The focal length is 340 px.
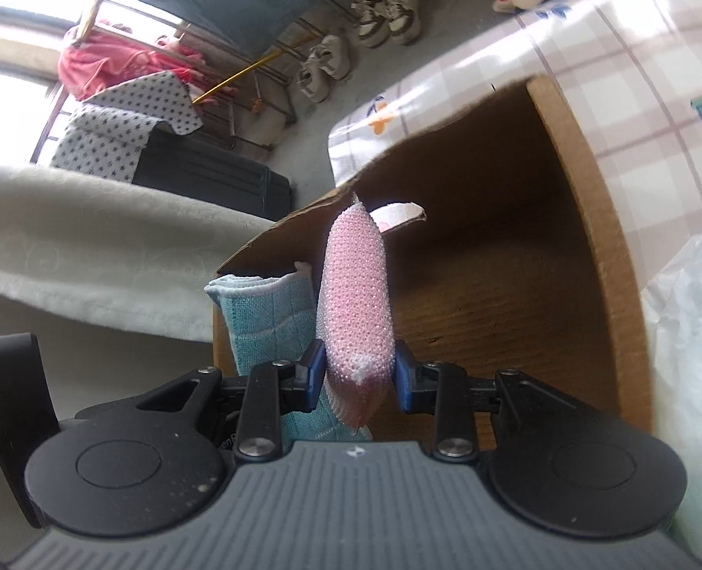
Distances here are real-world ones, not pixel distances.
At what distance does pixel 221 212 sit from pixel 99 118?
47.5cm

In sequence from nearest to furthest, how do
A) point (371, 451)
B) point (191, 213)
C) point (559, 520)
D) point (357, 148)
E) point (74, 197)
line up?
point (559, 520), point (371, 451), point (357, 148), point (74, 197), point (191, 213)

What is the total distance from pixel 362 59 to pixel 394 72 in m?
0.194

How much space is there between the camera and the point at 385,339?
0.120 meters

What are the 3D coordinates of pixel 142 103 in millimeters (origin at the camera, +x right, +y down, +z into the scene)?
(-629, -535, 752)

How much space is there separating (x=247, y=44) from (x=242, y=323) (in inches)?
55.96

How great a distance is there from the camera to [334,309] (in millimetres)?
128

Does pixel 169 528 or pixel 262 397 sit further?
pixel 262 397

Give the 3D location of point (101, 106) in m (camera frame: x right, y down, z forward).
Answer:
(-0.725, -0.505, 0.664)

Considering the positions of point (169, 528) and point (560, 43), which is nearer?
point (169, 528)

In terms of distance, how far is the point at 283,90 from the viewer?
1.261m

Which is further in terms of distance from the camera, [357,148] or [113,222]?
[113,222]

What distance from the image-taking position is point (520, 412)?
0.065 m

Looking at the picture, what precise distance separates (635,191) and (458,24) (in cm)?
89.8

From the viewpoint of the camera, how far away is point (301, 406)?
0.297ft

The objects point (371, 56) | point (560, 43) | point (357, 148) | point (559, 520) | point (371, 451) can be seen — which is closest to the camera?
point (559, 520)

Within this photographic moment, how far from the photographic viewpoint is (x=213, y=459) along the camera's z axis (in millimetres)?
52

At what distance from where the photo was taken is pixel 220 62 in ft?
4.120

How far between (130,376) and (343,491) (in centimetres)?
69.0

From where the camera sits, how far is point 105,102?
0.671 m

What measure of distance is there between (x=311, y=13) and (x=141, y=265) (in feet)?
3.678

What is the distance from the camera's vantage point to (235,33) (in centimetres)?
101.3

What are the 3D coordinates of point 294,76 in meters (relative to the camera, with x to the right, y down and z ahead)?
(-0.250, -0.899, 1.242)
